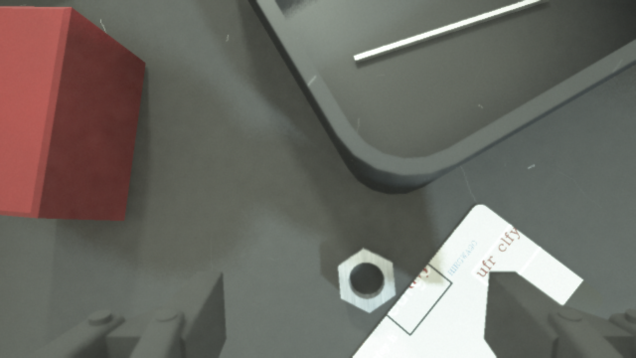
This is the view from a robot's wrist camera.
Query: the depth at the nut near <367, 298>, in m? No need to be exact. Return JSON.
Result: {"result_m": 0.14}
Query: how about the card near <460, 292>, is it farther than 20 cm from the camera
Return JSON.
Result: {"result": false}
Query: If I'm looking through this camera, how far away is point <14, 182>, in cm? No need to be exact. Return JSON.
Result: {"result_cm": 12}
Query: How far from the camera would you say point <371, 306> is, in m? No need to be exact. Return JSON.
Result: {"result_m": 0.14}
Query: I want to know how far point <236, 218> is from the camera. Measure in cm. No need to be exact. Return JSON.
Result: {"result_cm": 16}
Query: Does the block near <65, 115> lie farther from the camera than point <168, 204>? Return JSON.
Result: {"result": false}
